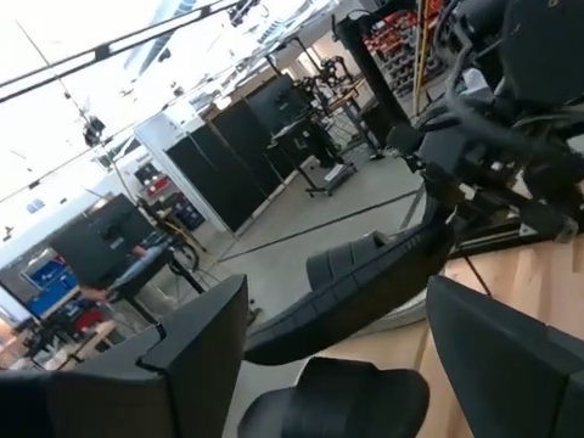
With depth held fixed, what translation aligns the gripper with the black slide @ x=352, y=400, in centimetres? right 4.0 centimetres / down 25.8 centimetres
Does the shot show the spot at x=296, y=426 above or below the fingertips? below
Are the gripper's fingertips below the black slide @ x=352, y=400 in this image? no
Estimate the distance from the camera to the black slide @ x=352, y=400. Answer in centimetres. about 40.8 centimetres
